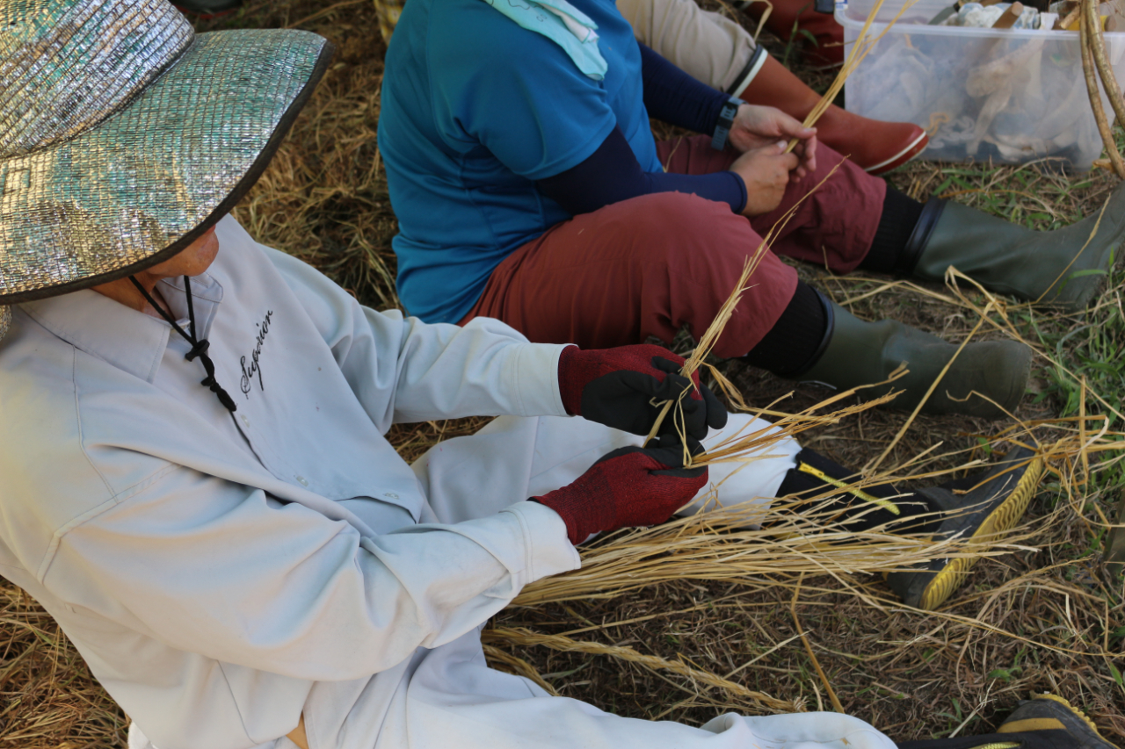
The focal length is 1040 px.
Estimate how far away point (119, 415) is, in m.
0.878
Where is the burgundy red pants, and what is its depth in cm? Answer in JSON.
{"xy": [681, 257], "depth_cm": 127.1}
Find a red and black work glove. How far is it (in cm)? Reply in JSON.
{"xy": [627, 489], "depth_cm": 109.4}
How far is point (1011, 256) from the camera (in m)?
1.593
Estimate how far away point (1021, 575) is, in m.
1.343
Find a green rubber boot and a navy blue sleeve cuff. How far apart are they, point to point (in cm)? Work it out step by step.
Green rubber boot: pixel (923, 363), depth ≈ 141.9 cm
Navy blue sleeve cuff: pixel (633, 181), depth ≈ 136.4 cm
Difference across the image ≈ 46.7 cm
Depth difference = 141.9 − 136.4 = 5.5 cm
Total distance = √(difference across the image² + depth difference²) = √(46.7² + 5.5²) = 47.0 cm
